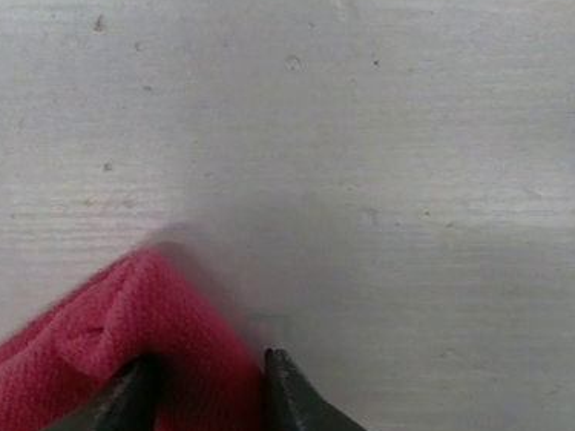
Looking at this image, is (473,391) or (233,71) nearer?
(233,71)

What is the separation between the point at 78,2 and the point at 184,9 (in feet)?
0.075

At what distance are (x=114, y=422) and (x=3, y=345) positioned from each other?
7.3cm

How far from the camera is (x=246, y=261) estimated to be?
14.4 centimetres

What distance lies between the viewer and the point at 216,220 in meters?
0.141

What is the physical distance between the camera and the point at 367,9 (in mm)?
127

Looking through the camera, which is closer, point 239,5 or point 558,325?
point 239,5

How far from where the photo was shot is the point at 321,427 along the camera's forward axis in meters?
0.093

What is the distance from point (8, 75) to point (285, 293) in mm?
81

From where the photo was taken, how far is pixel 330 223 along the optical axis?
5.53 inches

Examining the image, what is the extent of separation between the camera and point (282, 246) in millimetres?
142

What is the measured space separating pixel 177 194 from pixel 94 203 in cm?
2.0

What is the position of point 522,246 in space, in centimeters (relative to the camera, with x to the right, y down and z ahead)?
(5.4, 0.7, 14.2)

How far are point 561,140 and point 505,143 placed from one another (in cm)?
1.2

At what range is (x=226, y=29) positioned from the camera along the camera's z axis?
0.129 metres

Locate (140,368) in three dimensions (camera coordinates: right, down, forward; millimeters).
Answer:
(-31, 32, 122)

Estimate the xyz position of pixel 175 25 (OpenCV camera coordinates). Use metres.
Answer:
(-0.024, -0.040, 0.128)

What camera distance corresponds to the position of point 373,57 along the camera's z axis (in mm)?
130

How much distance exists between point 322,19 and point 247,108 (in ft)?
0.079

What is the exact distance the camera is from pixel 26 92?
0.133 meters

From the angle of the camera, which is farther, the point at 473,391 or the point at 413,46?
the point at 473,391
